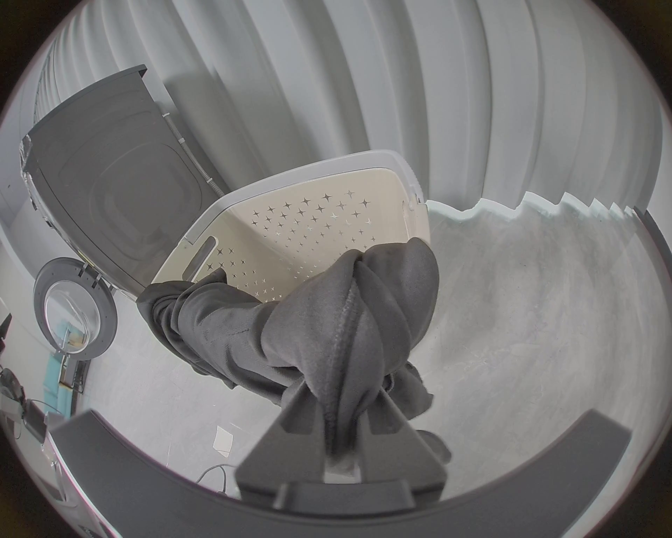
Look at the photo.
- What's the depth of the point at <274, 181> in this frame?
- Close to 11.5 in.
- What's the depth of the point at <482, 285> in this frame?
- Close to 15.8 in.
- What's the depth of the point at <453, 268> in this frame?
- Close to 18.1 in.
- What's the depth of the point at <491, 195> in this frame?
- Close to 20.0 in.
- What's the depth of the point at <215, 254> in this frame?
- Close to 13.2 in.
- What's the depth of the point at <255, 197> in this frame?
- Close to 12.7 in.
